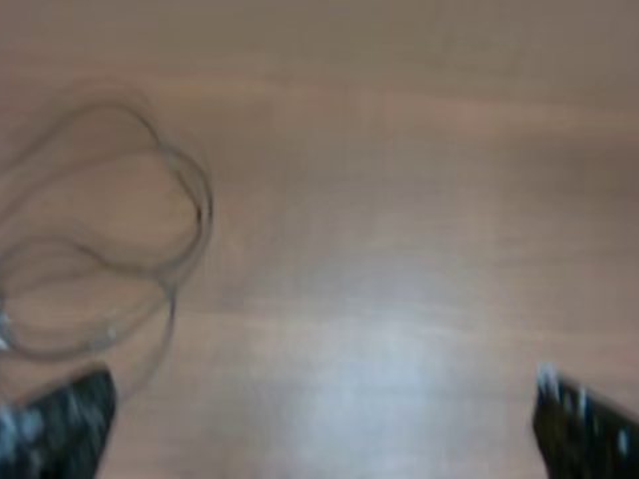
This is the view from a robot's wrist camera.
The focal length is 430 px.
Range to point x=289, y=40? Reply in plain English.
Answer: Point x=289, y=40 has a depth from the camera of 61.7 cm.
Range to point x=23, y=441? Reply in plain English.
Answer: Point x=23, y=441 has a depth from the camera of 6.8 cm.
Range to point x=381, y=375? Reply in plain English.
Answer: Point x=381, y=375 has a depth from the camera of 48.2 cm.
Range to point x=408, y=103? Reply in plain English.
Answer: Point x=408, y=103 has a depth from the camera of 66.1 cm.
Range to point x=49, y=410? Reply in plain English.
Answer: Point x=49, y=410 has a depth from the camera of 7.4 cm.
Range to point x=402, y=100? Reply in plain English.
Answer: Point x=402, y=100 has a depth from the camera of 66.3 cm.
